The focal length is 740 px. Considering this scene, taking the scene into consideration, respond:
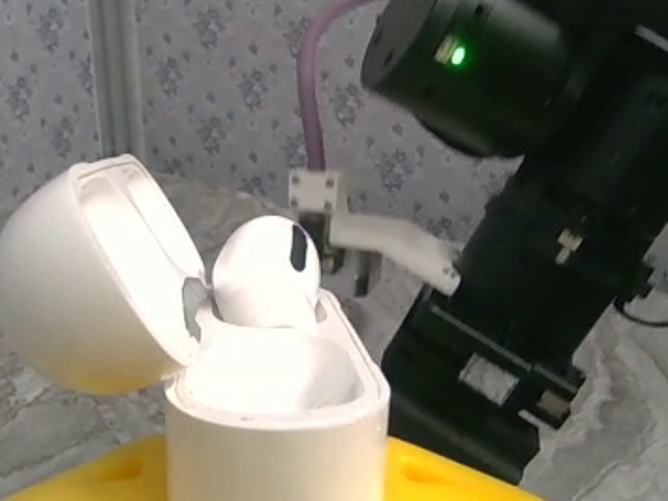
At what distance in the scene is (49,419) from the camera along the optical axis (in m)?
0.483

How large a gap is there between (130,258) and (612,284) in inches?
9.58

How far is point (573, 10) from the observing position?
23.8 centimetres

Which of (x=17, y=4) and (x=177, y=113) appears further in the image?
(x=177, y=113)

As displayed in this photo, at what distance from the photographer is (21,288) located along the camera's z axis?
61 millimetres

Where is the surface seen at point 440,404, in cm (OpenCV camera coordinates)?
(3.8, 5.6, 28.0)

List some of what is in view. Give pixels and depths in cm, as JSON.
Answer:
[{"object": "white charging case", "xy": [278, 443], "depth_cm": 6.1}]

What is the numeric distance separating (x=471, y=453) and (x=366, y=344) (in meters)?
0.305

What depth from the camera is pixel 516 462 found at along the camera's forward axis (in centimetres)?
27.4

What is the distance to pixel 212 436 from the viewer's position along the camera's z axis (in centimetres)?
6.2

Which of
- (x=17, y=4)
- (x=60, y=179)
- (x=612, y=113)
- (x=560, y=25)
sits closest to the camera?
(x=60, y=179)

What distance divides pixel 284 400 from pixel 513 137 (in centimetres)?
19.9

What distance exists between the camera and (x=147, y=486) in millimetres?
75

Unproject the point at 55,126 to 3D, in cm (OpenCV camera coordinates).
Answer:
(-32.7, -14.5, 83.1)

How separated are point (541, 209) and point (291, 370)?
215 millimetres

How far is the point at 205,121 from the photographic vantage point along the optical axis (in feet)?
2.889

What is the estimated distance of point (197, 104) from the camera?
875 mm

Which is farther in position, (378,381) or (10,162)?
(10,162)
